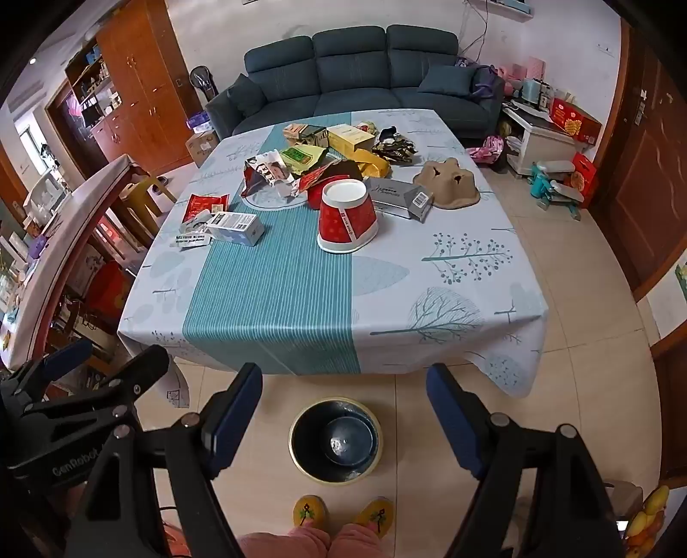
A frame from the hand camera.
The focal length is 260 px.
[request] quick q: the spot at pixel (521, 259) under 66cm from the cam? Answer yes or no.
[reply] yes
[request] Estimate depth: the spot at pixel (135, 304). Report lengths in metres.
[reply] 0.342m from the camera.
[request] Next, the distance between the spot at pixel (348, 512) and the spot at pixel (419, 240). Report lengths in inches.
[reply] I get 33.0in.
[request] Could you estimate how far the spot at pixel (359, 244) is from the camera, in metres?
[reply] Somewhere near 0.324m.
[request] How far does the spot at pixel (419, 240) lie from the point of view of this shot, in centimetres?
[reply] It's about 32.6cm away.
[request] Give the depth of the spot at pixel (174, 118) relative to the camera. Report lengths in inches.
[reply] The camera is 65.6in from the spot at pixel (174, 118).
